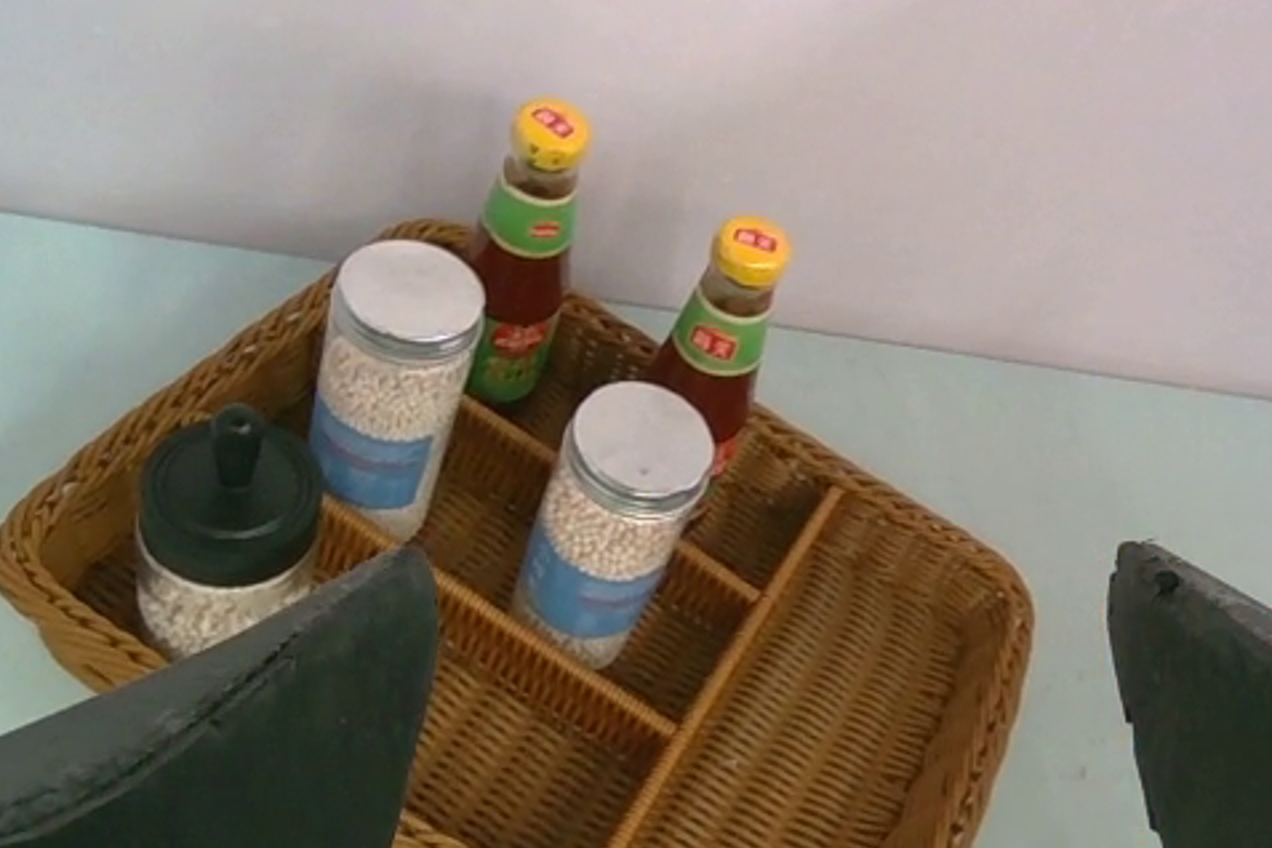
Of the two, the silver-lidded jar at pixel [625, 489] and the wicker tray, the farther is the wicker tray.
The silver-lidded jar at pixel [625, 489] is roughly 2.2 inches across.
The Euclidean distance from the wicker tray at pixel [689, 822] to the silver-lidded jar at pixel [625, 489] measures 6.9 inches.
